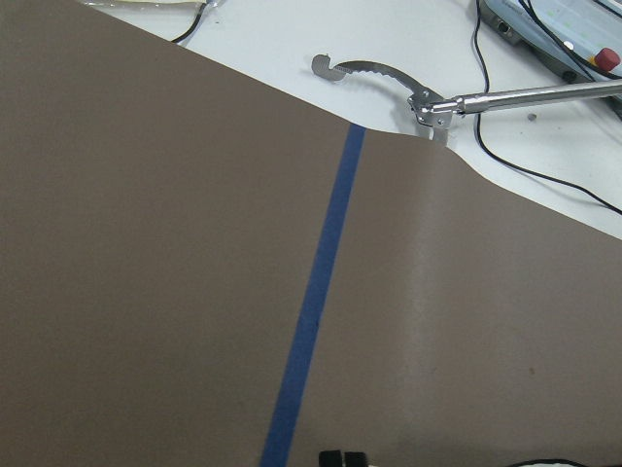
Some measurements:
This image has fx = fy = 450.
Estimate how far pixel column 429, row 380 lies from pixel column 86, row 112 in the physical scene.
[A] 13.0 inches
[B] 5.2 inches
[C] 8.2 inches
-> [C] 8.2 inches
Check if pixel column 429, row 380 is closer to camera than pixel column 619, row 76.
[A] No
[B] Yes
-> [B] Yes
Camera-to-pixel column 158, row 278 range?
[A] 7.6 inches
[B] 15.8 inches
-> [A] 7.6 inches
What distance is pixel column 155, row 249 from the camera at?
[A] 4.8 inches
[B] 7.8 inches
[C] 3.0 inches
[D] 1.8 inches
-> [B] 7.8 inches
the depth at pixel column 4, row 69?
[A] 8.5 inches
[B] 5.5 inches
-> [A] 8.5 inches
